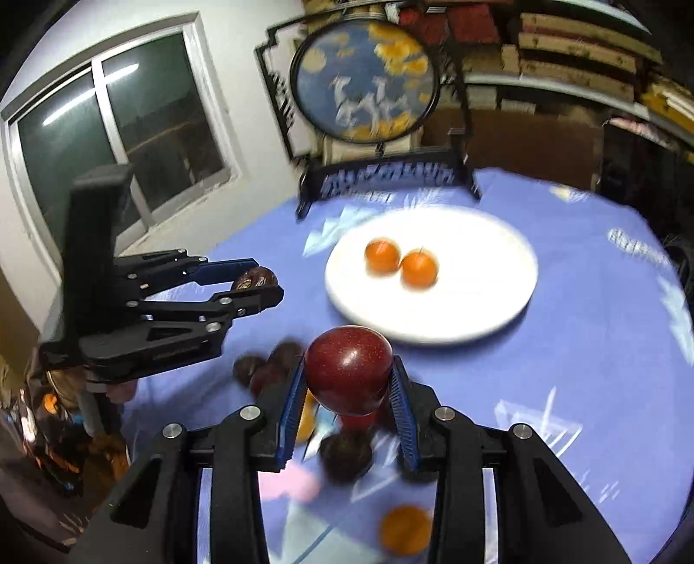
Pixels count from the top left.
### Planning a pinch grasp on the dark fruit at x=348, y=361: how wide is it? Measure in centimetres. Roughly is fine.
4 centimetres

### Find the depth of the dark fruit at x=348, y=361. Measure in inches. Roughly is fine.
4 inches

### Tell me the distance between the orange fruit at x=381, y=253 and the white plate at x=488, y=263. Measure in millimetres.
141 millimetres

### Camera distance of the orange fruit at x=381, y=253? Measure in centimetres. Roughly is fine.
31 centimetres

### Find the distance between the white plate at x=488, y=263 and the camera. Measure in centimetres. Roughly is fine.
31 centimetres

